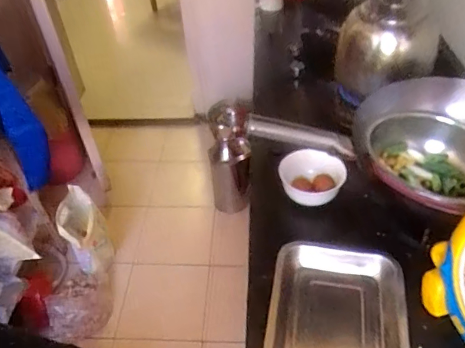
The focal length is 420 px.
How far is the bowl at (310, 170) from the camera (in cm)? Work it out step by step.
Endpoints: (278, 173), (347, 173)
Real size ~ 12.7 cm
Apparent size = 347 - 278 = 69 px
Depth = focal length * real size / apparent size = 420 * 12.7 / 69 = 77.3 cm
